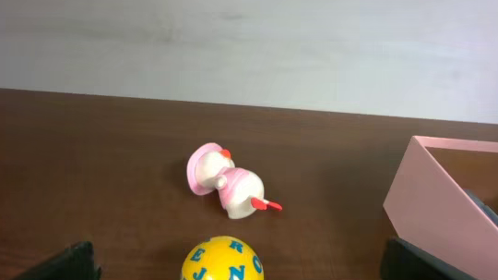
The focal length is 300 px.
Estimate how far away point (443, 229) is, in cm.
26.7
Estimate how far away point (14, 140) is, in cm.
45.0
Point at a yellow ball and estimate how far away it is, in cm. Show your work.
Position in the image: (221, 274)
Opposite edges: (181, 275), (263, 275)
Apparent span = 263 - 181 = 82 px
Real span ≈ 6.5 cm
Distance from the camera = focal length · real span / apparent span = 300 · 6.5 / 82 = 23.8 cm
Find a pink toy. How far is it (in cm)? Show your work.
Position in the image: (214, 173)
Opposite edges: (192, 156), (255, 209)
Apparent span = √((255 - 192)² + (209 - 156)²) = 82 px
Real span ≈ 9.9 cm
Distance from the camera = focal length · real span / apparent span = 300 · 9.9 / 82 = 36.2 cm
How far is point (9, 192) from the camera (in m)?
0.353
